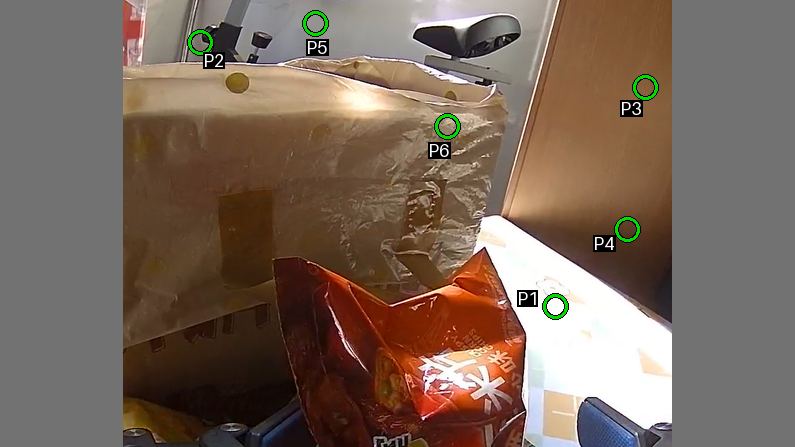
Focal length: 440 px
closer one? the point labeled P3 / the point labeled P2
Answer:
From the camera's viewpoint, the closer of the point labeled P3 and the point labeled P2 is the point labeled P3.
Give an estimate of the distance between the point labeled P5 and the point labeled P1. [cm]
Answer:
The distance separating the point labeled P5 and the point labeled P1 is roughly 116.0 centimetres.
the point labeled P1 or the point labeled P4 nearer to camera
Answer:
Depth-wise, of the point labeled P1 and the point labeled P4, the nearer is the point labeled P1.
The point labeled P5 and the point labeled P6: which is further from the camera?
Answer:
Checking the point labeled P5 against the point labeled P6, the farther from the camera turns out to be the point labeled P5.
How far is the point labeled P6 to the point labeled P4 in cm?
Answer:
In the real scene, the point labeled P6 and the point labeled P4 are separated by 50.0 centimetres, point to point.
